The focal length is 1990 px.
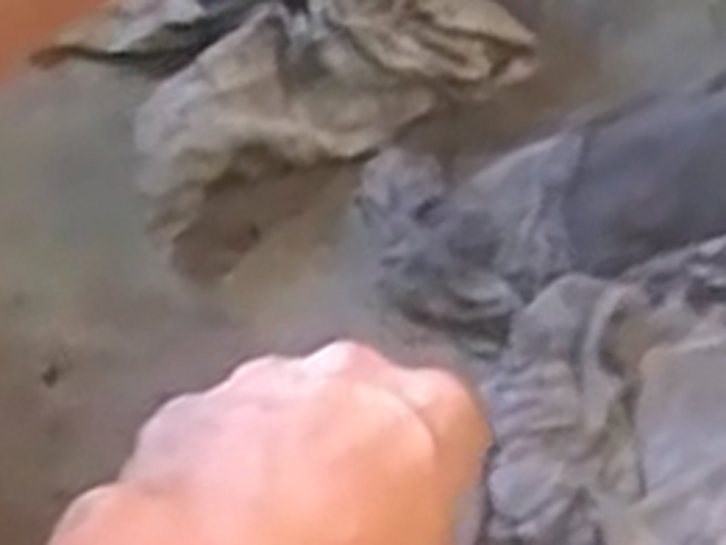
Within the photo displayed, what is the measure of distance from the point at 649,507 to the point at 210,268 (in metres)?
0.186

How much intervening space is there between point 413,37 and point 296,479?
307mm

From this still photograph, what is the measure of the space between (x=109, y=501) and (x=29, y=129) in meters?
0.360

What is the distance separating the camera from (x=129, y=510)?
39.4 centimetres

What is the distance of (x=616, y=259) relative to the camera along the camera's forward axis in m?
0.664

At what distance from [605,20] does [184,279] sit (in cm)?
19.8

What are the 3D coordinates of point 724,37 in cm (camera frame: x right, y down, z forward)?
(13.7, -8.9, 74.6)

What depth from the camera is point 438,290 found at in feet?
2.239

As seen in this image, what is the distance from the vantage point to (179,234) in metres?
0.717

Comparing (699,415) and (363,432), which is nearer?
(363,432)

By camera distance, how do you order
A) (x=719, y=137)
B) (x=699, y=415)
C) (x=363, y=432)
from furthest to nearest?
1. (x=719, y=137)
2. (x=699, y=415)
3. (x=363, y=432)

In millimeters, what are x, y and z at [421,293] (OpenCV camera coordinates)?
(20, 7, 685)

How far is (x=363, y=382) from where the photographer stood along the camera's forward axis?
457 mm

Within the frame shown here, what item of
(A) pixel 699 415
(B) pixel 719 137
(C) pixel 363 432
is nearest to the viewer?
(C) pixel 363 432

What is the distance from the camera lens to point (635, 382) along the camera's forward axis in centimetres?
62.9

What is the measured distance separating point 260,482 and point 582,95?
36.7 centimetres

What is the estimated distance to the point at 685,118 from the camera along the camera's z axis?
690mm

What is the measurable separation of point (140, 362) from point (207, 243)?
0.169 ft

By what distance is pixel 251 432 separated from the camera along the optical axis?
1.435 feet

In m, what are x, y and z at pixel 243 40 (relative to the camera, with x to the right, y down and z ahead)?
(-0.042, -0.082, 0.709)

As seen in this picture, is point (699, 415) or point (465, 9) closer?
point (699, 415)

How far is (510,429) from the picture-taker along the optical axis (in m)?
0.612
